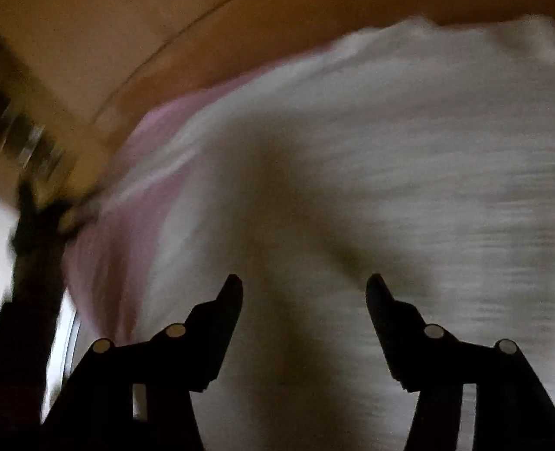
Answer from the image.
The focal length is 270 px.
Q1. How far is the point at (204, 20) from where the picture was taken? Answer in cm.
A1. 45.6 centimeters

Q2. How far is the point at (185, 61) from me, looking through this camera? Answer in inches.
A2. 22.4 inches

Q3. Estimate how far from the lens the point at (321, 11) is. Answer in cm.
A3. 38.6 centimeters

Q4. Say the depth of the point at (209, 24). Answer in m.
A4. 0.465 meters

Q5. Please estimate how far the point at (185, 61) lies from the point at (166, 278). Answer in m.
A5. 0.583 meters

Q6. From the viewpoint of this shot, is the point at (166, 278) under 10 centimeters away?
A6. no

